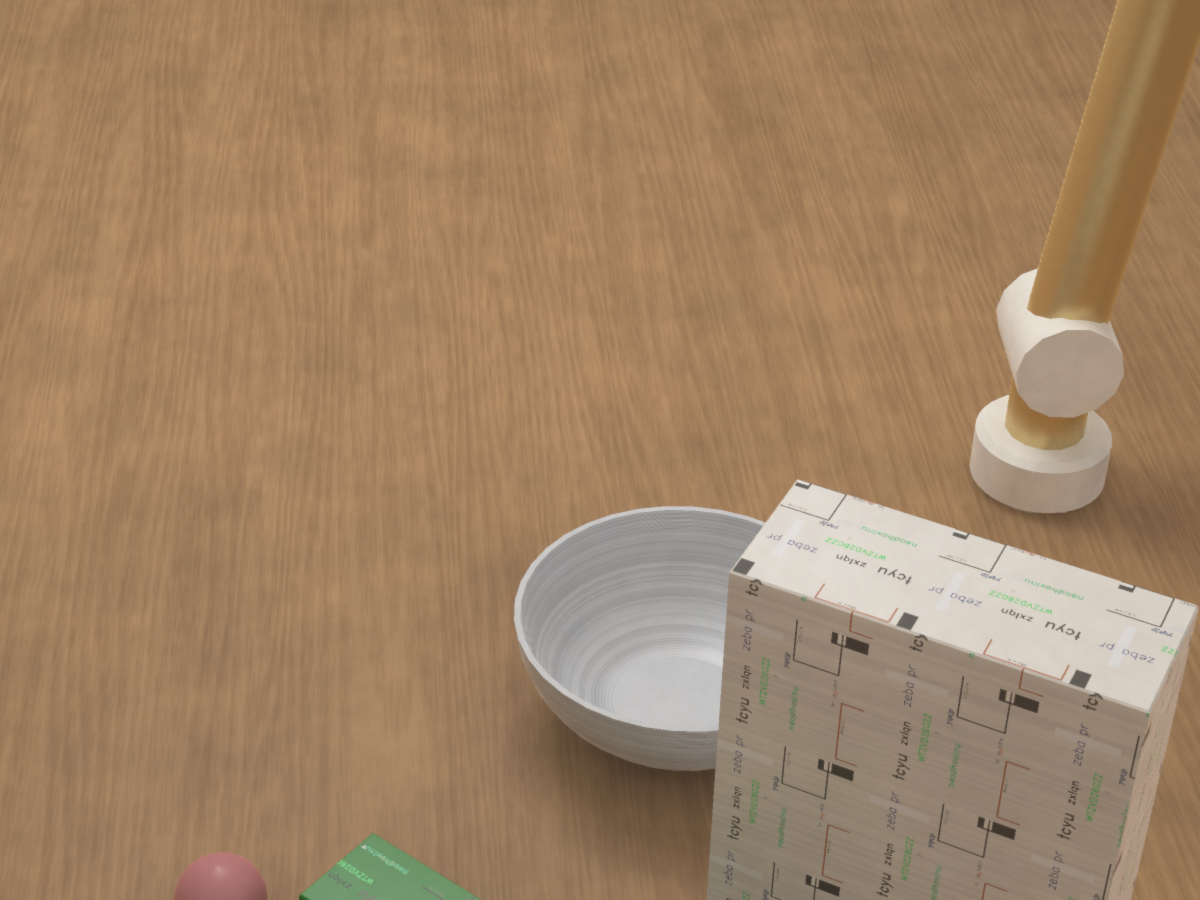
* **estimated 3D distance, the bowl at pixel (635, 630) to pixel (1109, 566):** 261 mm.
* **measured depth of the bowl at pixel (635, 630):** 1150 mm.
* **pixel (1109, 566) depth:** 1213 mm.
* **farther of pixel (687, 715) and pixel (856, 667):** Pixel (687, 715).
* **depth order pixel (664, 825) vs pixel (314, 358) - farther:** Pixel (314, 358).
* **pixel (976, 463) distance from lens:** 1258 mm.
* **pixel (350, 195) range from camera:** 1504 mm.
